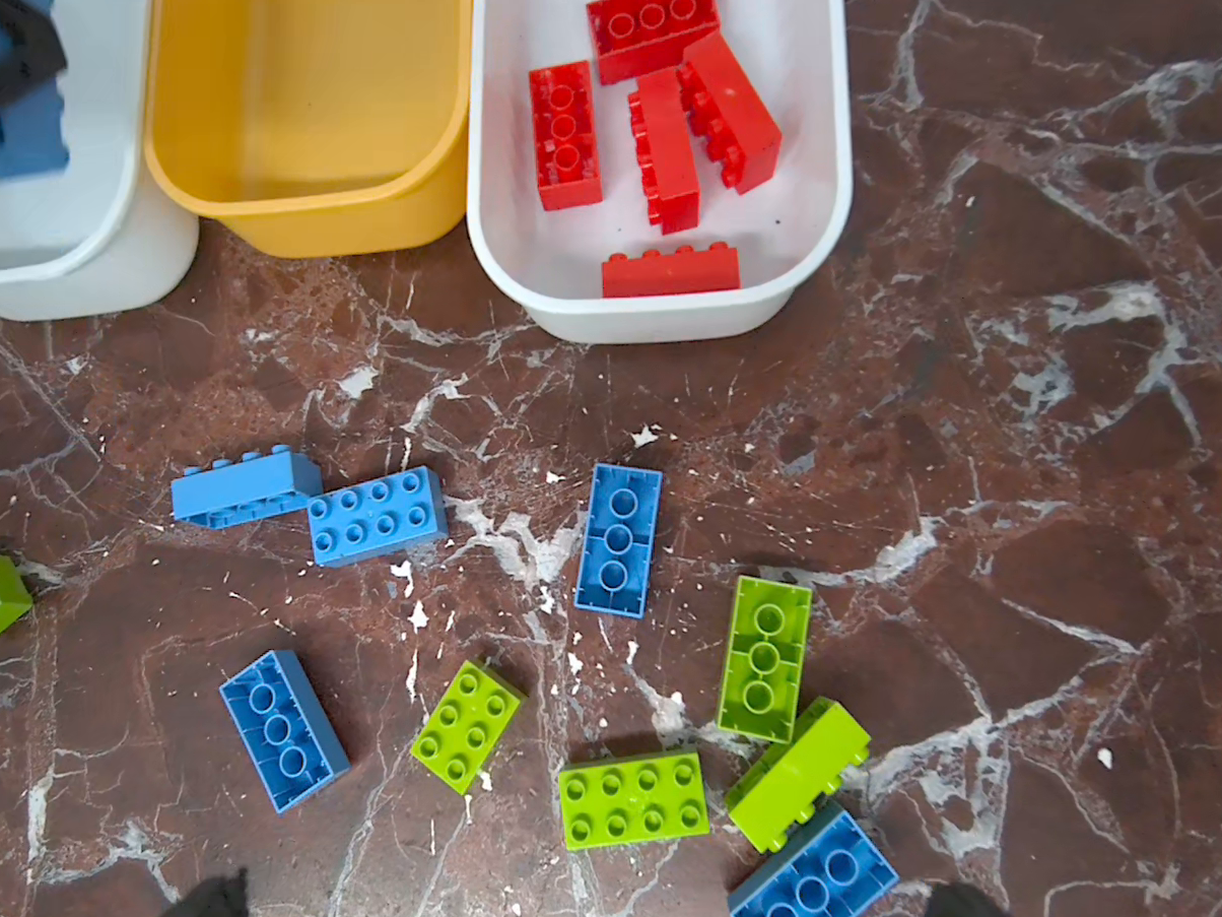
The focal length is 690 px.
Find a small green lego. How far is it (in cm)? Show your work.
Position in the image: (630, 801)
Edge pixels: (561, 809), (703, 791)
Size in pixels = sqrt((703 - 561)**2 + (809 - 791)**2) = 143 px
Physical size ~ 6.3 cm
Distance from the camera = focal length * physical size / size in pixels = 690 * 6.3 / 143 = 30.4 cm
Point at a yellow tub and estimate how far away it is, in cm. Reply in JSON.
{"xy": [312, 5], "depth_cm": 40.6}
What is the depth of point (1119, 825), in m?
0.294
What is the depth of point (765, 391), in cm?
34.2
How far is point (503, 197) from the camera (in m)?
0.328
